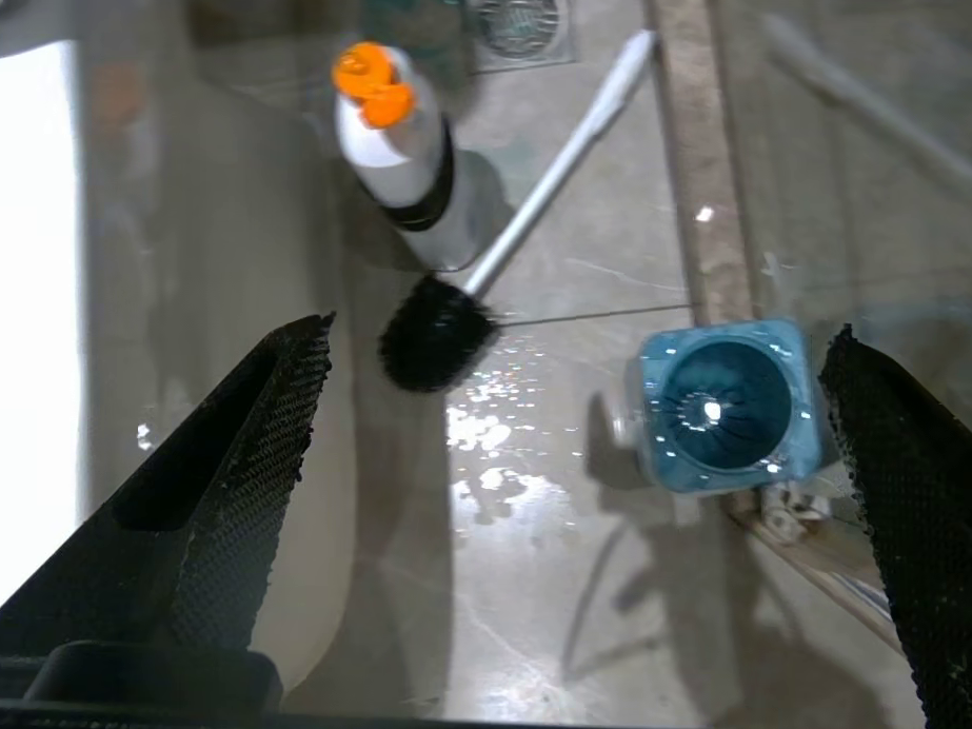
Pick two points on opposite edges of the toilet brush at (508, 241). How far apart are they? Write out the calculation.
Actual size ≈ 36.3 cm
Edges: (397, 385), (644, 66)
Apparent size = sqrt((644 - 397)^2 + (385 - 66)^2) = 403 px
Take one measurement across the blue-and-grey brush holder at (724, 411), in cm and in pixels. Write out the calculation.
Actual size ≈ 10.3 cm
Edges: (714, 326), (735, 490)
Apparent size = sqrt((735 - 714)^2 + (490 - 326)^2) = 165 px
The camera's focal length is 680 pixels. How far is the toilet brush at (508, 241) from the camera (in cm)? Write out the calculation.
Depth = focal length * actual size / apparent size = 680 * 36.3 / 403 = 61.3 cm
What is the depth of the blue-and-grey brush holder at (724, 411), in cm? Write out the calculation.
Depth = focal length * actual size / apparent size = 680 * 10.3 / 165 = 42.4 cm
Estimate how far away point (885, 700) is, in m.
0.57
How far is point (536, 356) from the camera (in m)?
0.60
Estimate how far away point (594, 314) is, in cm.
60.2
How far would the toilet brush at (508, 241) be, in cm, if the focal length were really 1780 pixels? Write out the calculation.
Depth = focal length * actual size / apparent size = 1780 * 36.3 / 403 = 160.3 cm
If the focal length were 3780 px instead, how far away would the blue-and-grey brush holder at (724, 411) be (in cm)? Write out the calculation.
Depth = focal length * actual size / apparent size = 3780 * 10.3 / 165 = 236.0 cm
